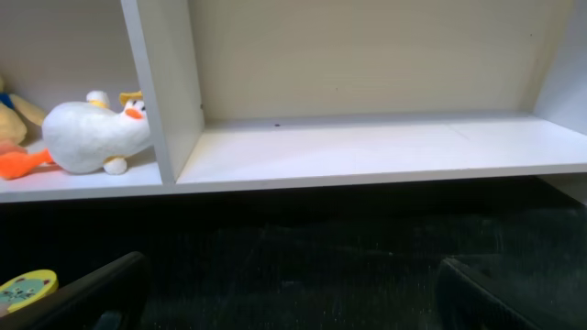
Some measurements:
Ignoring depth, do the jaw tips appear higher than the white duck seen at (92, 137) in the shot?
No.
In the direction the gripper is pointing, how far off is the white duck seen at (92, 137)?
Estimated 0.202 metres.
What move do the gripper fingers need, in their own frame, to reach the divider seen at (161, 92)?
0.126 metres to the left, 0.003 metres up and 0.206 metres forward from the fingertips.
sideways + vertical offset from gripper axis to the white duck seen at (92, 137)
The in-plane displacement from the gripper axis to the white duck seen at (92, 137) amounts to 0.206 metres to the left and 0.042 metres down.
